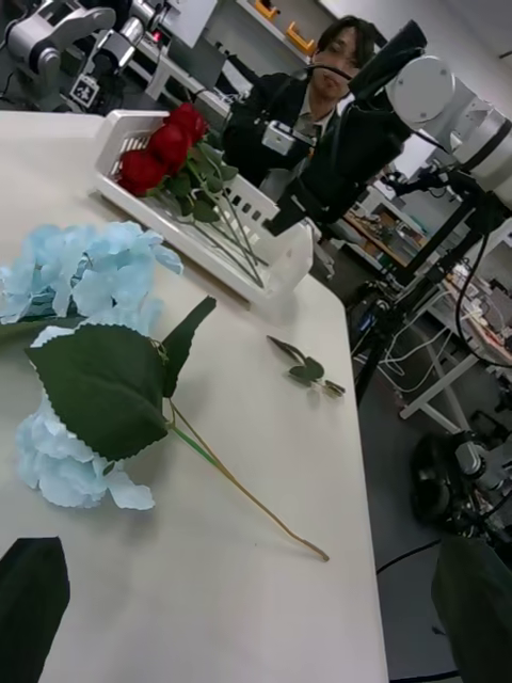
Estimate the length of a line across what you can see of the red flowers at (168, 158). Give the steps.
Real size: about 6.8 cm
Endpoints: (150, 138), (179, 170)
Apparent size = sqrt((179 - 150)^2 + (170 - 138)^2) = 43 px
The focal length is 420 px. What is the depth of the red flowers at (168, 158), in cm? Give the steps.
Distance from the camera = focal length * real size / apparent size = 420 * 6.8 / 43 = 66.4 cm
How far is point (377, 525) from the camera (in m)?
1.796
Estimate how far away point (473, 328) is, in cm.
259.4
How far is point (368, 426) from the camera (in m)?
2.407
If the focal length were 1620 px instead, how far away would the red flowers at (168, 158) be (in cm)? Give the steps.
Distance from the camera = focal length * real size / apparent size = 1620 * 6.8 / 43 = 256.2 cm
